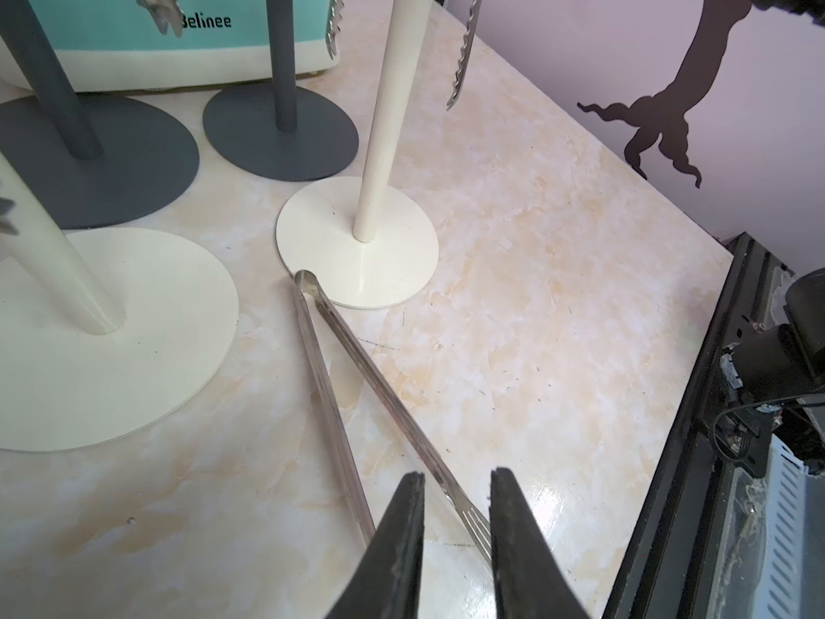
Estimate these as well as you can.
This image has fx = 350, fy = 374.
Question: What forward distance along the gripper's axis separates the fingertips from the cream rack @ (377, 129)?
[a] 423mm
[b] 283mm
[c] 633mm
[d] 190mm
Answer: d

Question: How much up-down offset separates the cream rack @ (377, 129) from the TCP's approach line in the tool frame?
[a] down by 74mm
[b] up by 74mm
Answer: b

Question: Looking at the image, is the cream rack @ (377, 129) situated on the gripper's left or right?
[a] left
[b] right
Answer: a

